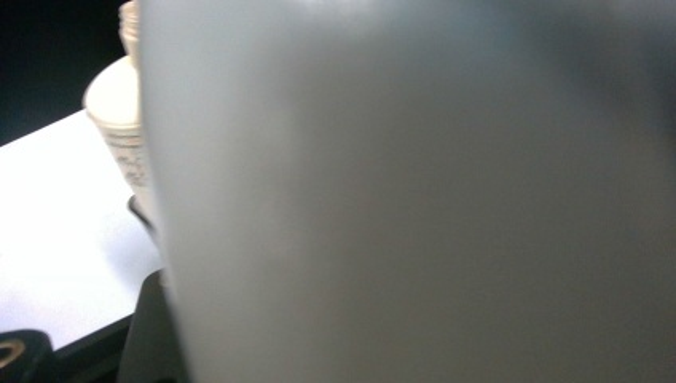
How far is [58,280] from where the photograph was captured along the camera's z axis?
11.84 inches

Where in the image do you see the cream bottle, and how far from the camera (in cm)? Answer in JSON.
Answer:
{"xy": [120, 120], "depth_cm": 18.9}

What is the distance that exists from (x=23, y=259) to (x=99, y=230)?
6.2 cm

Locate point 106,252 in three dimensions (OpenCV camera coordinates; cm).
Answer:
(-21.6, 5.8, 32.1)

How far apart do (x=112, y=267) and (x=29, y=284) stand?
0.213 ft

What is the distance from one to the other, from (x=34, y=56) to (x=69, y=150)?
201 mm

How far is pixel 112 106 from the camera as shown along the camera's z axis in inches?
7.60

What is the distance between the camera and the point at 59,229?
335mm

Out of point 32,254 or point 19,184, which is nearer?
point 32,254

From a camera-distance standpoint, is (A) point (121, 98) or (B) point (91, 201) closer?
(A) point (121, 98)

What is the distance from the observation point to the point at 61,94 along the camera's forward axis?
480 mm

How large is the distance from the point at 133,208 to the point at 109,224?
107mm

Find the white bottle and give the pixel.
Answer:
(415, 192)

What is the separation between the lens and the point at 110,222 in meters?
0.343

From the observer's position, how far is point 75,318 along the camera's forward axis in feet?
0.922

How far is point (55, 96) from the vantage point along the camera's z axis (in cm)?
47.7

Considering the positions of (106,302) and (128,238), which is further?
(128,238)

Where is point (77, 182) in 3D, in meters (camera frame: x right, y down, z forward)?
(-0.282, -0.009, 0.373)

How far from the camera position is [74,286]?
29.8cm
